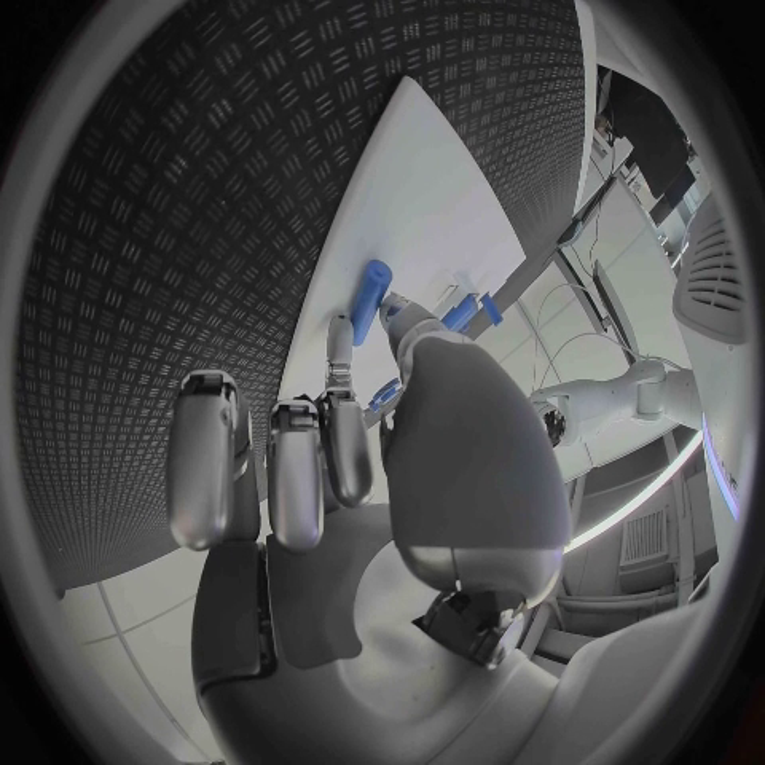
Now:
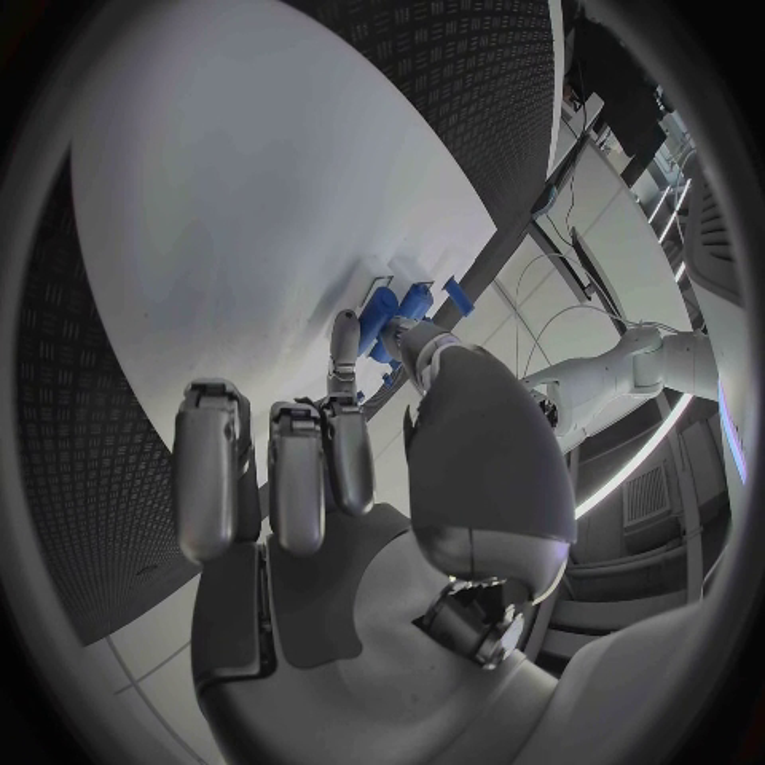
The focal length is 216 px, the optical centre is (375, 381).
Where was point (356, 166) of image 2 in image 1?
[458, 219]
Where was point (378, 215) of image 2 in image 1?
[458, 246]
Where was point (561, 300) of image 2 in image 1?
[578, 327]
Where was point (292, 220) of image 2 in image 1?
[423, 242]
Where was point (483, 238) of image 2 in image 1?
[513, 262]
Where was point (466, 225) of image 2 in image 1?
[504, 254]
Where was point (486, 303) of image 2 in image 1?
[509, 321]
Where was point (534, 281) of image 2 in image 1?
[555, 307]
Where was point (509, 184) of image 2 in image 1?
[539, 224]
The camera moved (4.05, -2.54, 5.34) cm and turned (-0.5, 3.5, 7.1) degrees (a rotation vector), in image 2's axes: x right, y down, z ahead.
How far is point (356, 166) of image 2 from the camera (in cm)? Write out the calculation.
Match in image 1: (458, 219)
Lens distortion: too large to triangulate
Depth by eye ≈ 6.3 cm
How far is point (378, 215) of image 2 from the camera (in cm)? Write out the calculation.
Match in image 1: (458, 246)
Lens distortion: too large to triangulate
Depth by eye ≈ 9.0 cm
